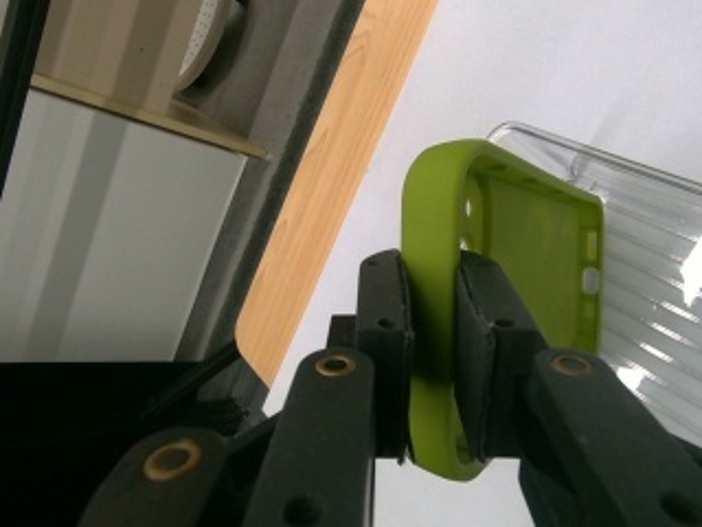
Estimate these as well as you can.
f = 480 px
In this image, the depth of point (575, 75) is roughly 24cm.
Relative to the camera, point (608, 113) sits at a depth of 22cm.
The actual distance between point (608, 113) and point (205, 374) is close to 122cm.
